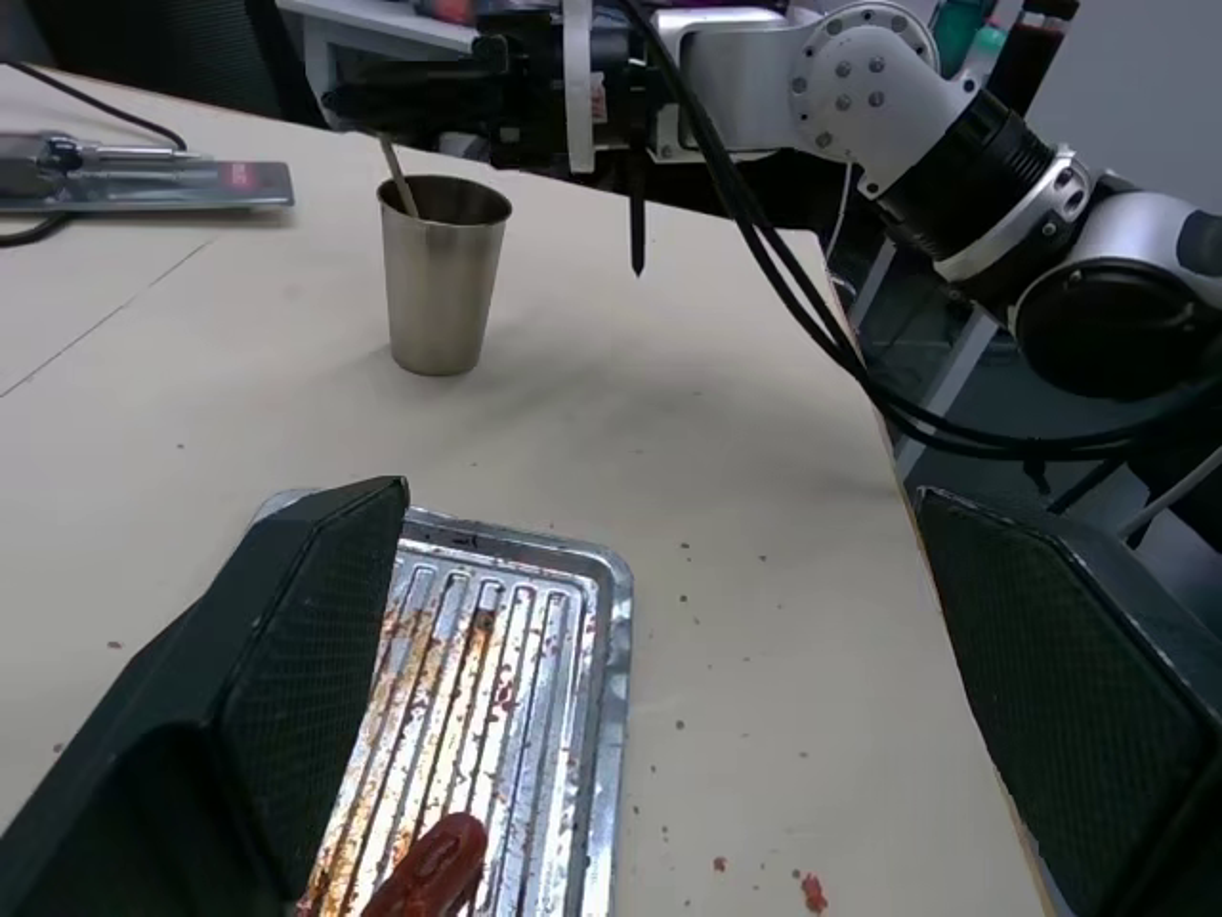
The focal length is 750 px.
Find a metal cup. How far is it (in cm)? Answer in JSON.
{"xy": [443, 256], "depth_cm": 34.3}
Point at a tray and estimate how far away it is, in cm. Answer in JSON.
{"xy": [499, 698], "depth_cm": 25.0}
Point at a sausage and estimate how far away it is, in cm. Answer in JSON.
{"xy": [434, 877], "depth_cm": 19.2}
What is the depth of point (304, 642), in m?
0.07
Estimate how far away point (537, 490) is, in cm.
34.2
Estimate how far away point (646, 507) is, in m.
0.35
